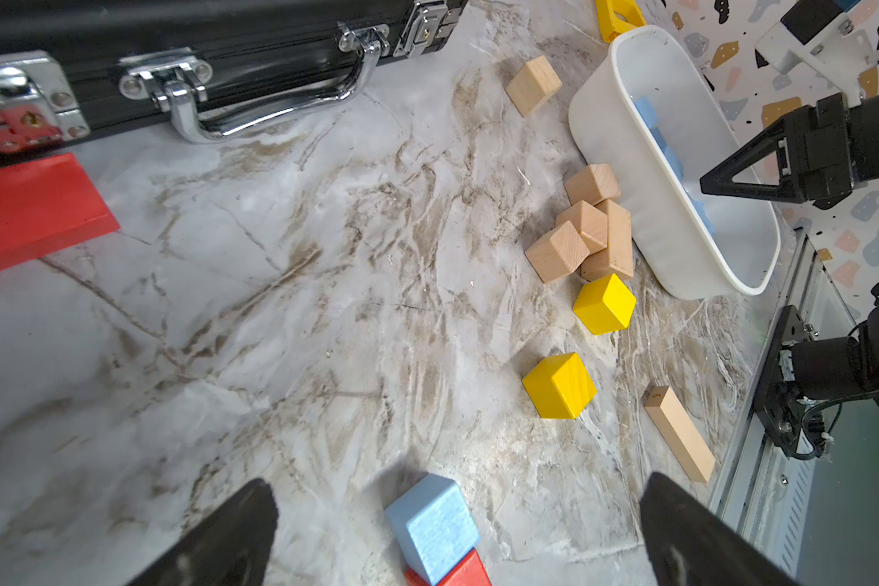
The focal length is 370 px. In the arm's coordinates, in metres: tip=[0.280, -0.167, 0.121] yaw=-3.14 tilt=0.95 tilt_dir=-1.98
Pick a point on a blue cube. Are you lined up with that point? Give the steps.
Blue cube: pixel (433, 524)
Going straight down, the gripper lands at: (351, 467)
Error right in the image: about 0.032 m
Error up in the image: about -0.021 m
Image right, in the arm's axes = (cos(yaw), sin(yaw)) = (cos(-3.14), sin(-3.14)) = (-1.000, -0.002)
Image up, in the arm's axes = (-sin(yaw), cos(yaw)) = (0.002, -1.000)
Move = error right * image right + error up * image up = 0.032 * (-1.000, -0.002) + (-0.021) * (0.002, -1.000) = (-0.032, 0.021) m
Target = tip + move = (0.280, -0.167) + (-0.032, 0.021) = (0.248, -0.146) m
Distance to move = sqrt((-0.032)^2 + 0.021^2) = 0.038 m
Lined up (within 0.02 m)? 0.038 >= 0.02, so no
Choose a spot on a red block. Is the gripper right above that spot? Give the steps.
Red block: pixel (25, 210)
Going straight down, the gripper lands at: (351, 467)
Error right in the image: about -0.137 m
Error up in the image: about 0.088 m
Image right, in the arm's axes = (cos(yaw), sin(yaw)) = (cos(-3.14), sin(-3.14)) = (-1.000, -0.002)
Image up, in the arm's axes = (-sin(yaw), cos(yaw)) = (0.002, -1.000)
Move = error right * image right + error up * image up = -0.137 * (-1.000, -0.002) + 0.088 * (0.002, -1.000) = (0.137, -0.088) m
Target = tip + move = (0.280, -0.167) + (0.137, -0.088) = (0.417, -0.255) m
Distance to move = sqrt(0.137^2 + (-0.088)^2) = 0.163 m
Lined up (within 0.02 m)? 0.163 >= 0.02, so no
